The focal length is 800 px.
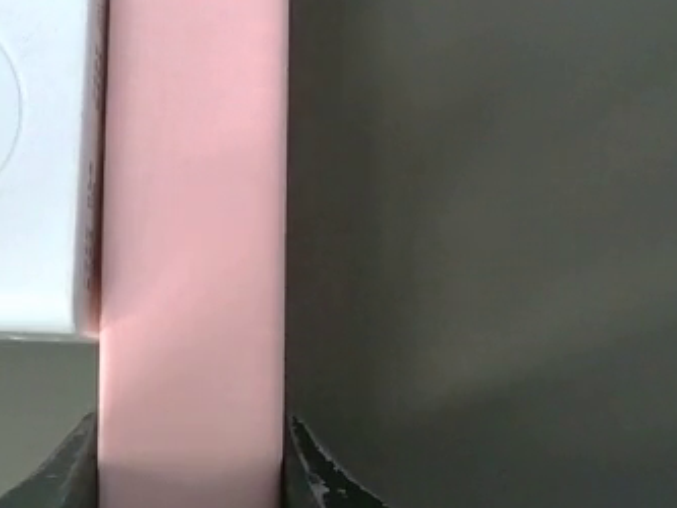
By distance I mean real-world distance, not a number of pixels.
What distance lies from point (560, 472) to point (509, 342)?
22 millimetres

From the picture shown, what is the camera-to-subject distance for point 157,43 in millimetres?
112

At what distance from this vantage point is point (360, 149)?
0.15m

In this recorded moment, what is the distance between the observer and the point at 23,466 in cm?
17.6

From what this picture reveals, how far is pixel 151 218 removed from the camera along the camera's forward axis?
0.11 metres

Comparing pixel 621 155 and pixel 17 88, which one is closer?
pixel 17 88

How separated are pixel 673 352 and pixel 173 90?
0.08m

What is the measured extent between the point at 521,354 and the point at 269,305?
4.7 cm

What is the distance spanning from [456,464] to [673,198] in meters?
0.05

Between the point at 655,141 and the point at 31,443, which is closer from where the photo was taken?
the point at 655,141

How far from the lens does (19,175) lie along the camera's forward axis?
0.333ft

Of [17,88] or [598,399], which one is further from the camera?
[598,399]

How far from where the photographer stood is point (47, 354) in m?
0.18

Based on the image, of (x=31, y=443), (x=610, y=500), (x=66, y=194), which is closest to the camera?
(x=66, y=194)

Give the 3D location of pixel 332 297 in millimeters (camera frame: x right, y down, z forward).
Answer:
(-1, 8, 150)

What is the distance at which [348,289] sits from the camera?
0.487 feet

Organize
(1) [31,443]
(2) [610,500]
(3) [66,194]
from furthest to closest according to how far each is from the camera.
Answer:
1. (1) [31,443]
2. (2) [610,500]
3. (3) [66,194]

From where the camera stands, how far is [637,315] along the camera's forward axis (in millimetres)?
128

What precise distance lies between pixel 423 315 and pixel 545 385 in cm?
2.3

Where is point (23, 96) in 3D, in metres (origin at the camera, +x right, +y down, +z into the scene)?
(-0.042, -0.021, 0.103)

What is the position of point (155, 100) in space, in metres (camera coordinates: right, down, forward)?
(-0.026, -0.021, 0.111)

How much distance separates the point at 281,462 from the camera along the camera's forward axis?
0.379ft
